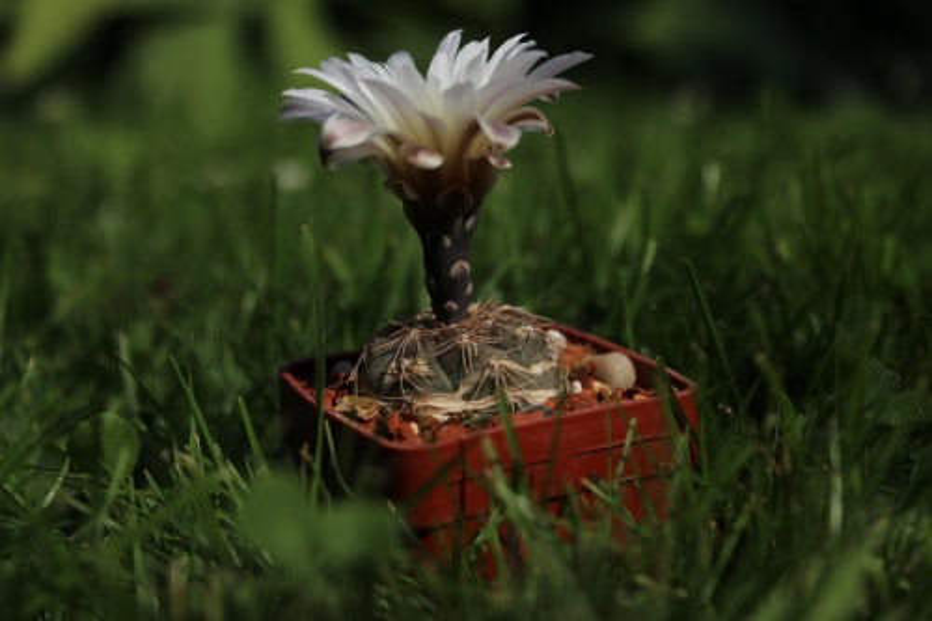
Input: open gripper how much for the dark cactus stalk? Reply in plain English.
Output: Best guess: 0.9 cm.
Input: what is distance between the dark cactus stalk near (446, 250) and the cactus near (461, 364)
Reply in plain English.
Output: It comes to 2.1 cm.
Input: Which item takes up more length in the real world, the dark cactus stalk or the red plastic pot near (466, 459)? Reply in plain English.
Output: The red plastic pot, at its longest.
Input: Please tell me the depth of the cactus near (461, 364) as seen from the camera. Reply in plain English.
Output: Maybe 27.4 cm.
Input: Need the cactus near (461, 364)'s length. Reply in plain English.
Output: 3.6 cm end to end.
